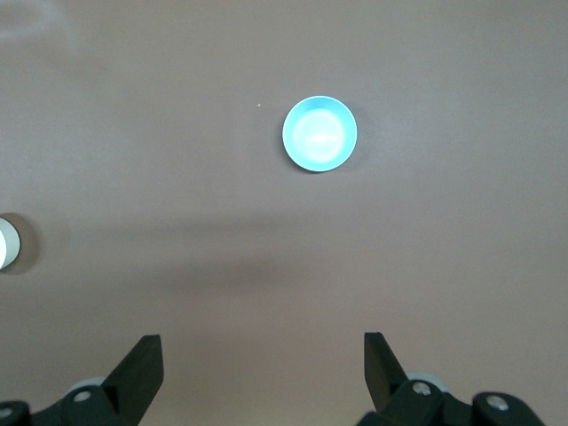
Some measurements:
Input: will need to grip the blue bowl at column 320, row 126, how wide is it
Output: 12.3 centimeters
